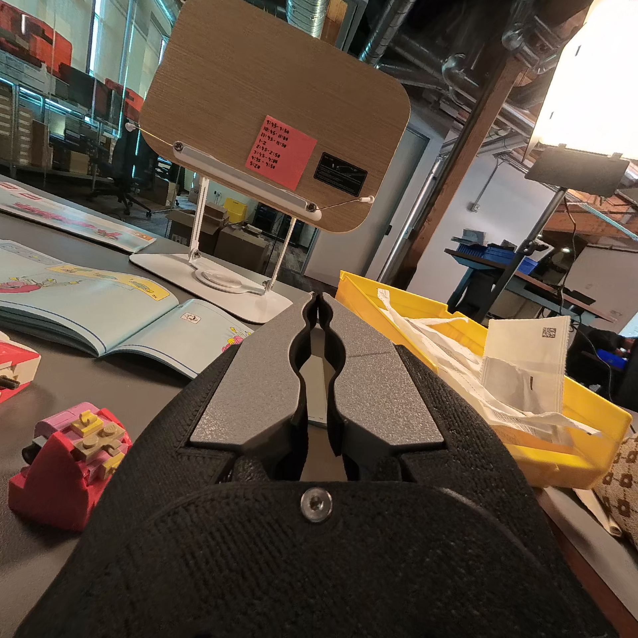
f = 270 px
Q1. Work out which of the point at 436,299 and the point at 350,188 is closer to the camera.
A1. The point at 350,188.

Q2. Compared with the point at 585,367, is the point at 49,476 closer to the camera? (Y/N)
A2. Y.

Q3. Depth reading at the point at 219,437?
A3. Approximately 66 millimeters.

Q4. What's the spatial distance between the point at 350,188 and the point at 49,476?
A4. Approximately 406 millimeters.

Q5. how far between the point at 124,95 and the point at 219,437
A5. Approximately 5982 millimeters.

